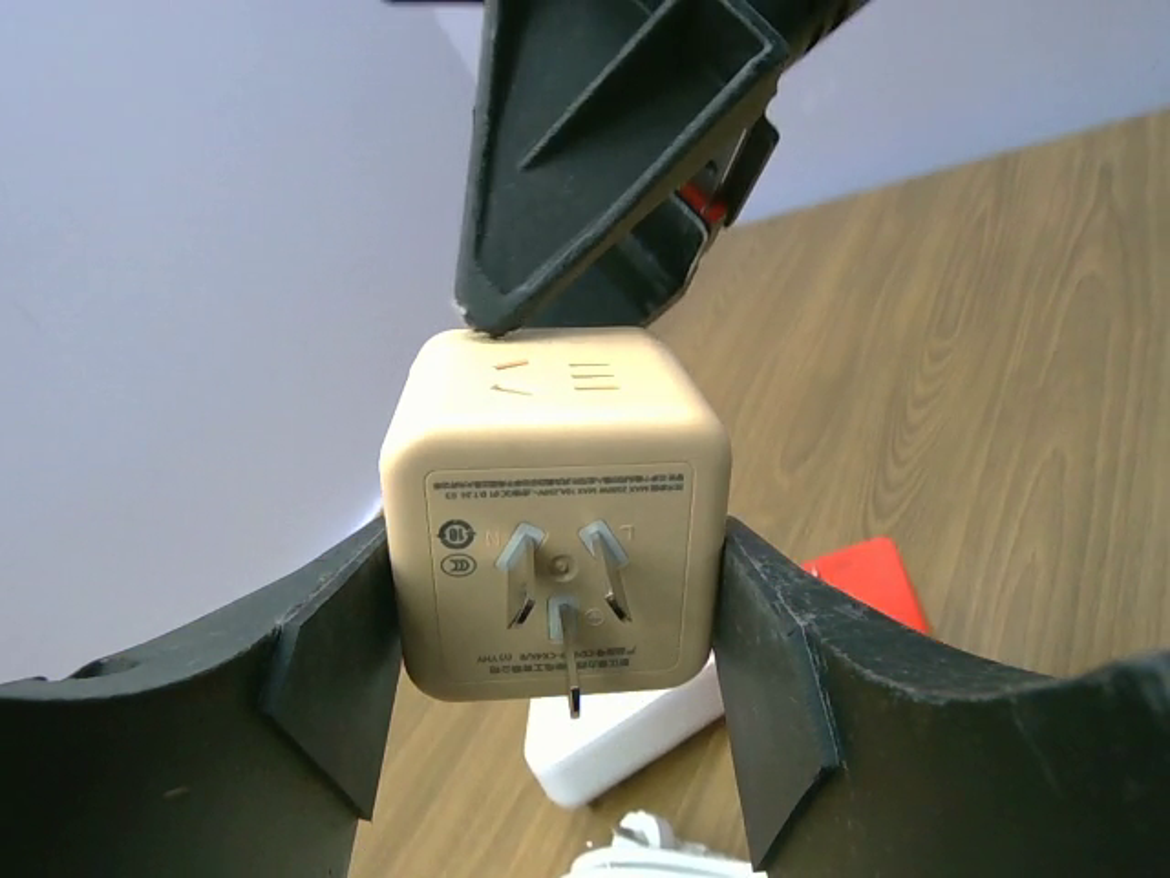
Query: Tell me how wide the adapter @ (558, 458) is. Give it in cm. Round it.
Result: ~6cm
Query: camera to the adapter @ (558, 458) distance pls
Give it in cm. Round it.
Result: ~11cm
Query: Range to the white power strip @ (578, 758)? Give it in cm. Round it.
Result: ~32cm
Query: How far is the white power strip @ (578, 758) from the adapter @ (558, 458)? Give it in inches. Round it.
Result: ~10in
